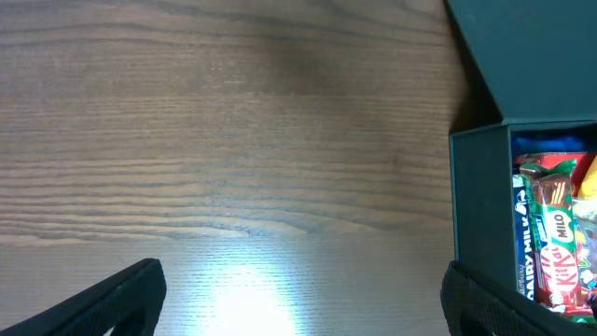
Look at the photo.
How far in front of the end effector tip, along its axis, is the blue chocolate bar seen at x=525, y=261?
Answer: 5.0 inches.
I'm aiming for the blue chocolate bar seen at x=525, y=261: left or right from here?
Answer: Right.
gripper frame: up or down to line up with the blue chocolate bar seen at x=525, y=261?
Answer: Down.
